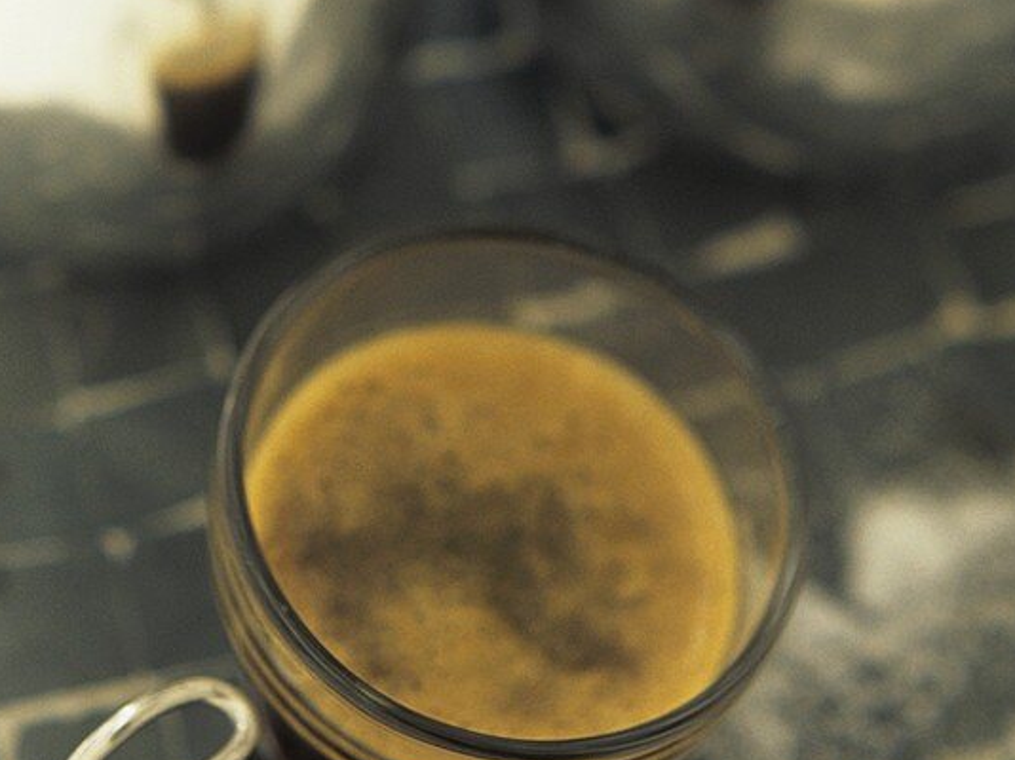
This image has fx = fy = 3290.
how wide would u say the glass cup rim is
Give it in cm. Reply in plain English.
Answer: The physical width of the glass cup rim comes out to 6.6 cm.
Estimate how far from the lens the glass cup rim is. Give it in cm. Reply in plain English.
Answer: The camera is separated from the glass cup rim by 34.7 cm.
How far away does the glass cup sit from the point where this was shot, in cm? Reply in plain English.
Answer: In camera coordinates, the glass cup has a depth of 35.4 cm.
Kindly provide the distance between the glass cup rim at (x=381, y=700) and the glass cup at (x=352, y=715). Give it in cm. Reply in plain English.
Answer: Taking depth into account, the glass cup rim at (x=381, y=700) and the glass cup at (x=352, y=715) are 0.9 cm apart.
